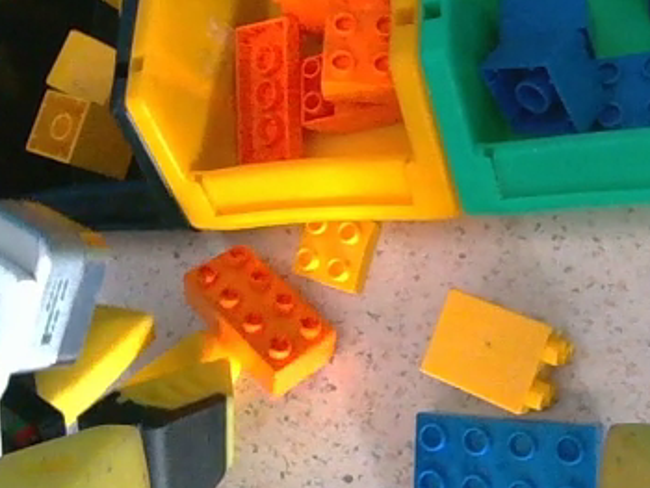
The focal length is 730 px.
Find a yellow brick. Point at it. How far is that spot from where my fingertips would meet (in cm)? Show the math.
Where the fingertips would meet: at (372, 462), depth ≈ 9.3 cm
Yellow brick: at (496, 353), depth ≈ 24.8 cm
Forward = object depth − fingertip depth = 24.8 − 9.3 = 15.5 cm
Right of the fingertips ≈ 4.5 cm
Down from the fingertips ≈ 2.0 cm
Distance = √(forward² + right² + down²) = √(15.5² + 4.5² + 2.0²) = 16.3 cm
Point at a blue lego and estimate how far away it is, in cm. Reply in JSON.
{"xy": [513, 468], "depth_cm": 24.8}
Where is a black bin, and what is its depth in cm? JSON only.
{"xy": [21, 0], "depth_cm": 37.5}
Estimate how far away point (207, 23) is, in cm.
31.6
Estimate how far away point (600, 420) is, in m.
0.258
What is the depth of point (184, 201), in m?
0.304
